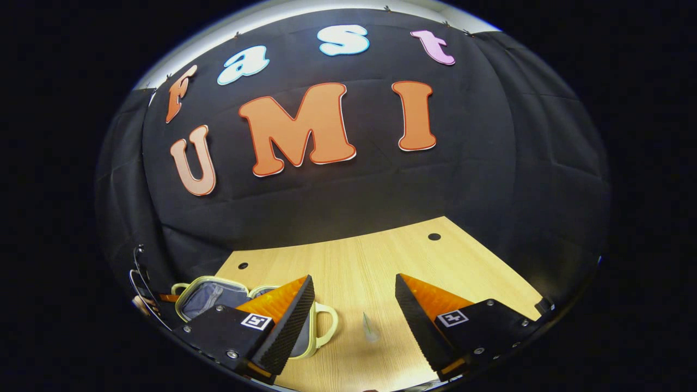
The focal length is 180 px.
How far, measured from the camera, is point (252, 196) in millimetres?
592

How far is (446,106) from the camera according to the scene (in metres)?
0.51

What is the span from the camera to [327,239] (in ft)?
2.41

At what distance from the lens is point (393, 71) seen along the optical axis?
430mm

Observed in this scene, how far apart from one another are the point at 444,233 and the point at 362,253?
1.162ft

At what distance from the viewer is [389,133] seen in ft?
1.79

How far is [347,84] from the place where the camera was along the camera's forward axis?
0.45 metres

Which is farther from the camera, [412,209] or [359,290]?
[412,209]

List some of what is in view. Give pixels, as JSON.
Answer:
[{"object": "skin care sachet", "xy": [370, 328]}]

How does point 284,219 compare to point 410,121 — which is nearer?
point 410,121

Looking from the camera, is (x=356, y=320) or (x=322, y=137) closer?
(x=356, y=320)

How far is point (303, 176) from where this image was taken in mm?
582

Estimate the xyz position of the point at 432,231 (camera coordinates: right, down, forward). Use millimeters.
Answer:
(357, 149, 674)

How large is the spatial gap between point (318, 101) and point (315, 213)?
456 millimetres

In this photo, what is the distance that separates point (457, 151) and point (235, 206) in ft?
3.10

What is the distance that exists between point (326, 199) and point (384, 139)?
0.32 m

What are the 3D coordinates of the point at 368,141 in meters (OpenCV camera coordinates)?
(0.066, -0.223, 0.551)

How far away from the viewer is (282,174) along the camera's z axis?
0.57m
